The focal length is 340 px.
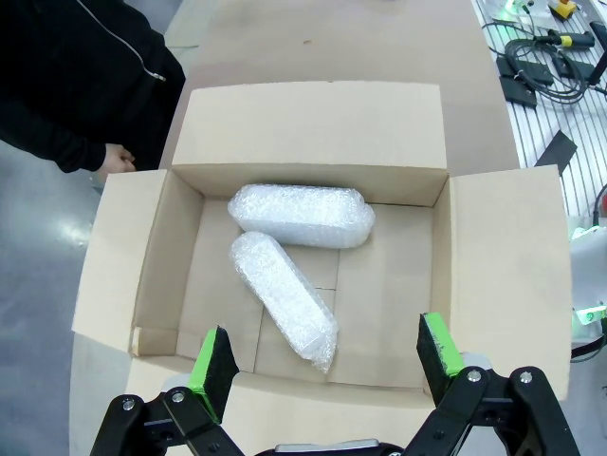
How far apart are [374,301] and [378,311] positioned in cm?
1.4

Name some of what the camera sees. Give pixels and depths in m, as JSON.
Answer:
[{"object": "open cardboard box", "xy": [408, 152], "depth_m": 0.369}]

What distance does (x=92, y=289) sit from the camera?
0.396 meters

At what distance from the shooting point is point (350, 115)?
39.4 centimetres

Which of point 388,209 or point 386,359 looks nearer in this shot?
point 386,359

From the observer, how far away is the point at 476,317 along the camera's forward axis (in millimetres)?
303

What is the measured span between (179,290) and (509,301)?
0.416 metres

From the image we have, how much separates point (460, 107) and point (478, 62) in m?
0.127

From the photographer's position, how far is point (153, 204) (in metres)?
0.411

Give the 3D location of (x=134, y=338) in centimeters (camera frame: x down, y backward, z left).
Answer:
(12.6, -36.1, 20.1)

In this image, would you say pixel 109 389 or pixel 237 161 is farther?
pixel 109 389

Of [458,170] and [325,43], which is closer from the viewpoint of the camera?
[458,170]

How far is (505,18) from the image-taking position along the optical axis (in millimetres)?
708

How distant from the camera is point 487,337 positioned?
291 millimetres

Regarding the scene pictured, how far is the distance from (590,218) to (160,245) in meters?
0.776

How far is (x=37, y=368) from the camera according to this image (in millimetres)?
1479

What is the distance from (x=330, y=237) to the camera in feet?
1.363

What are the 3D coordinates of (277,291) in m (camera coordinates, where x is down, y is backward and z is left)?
(0.065, -0.375, 0.028)
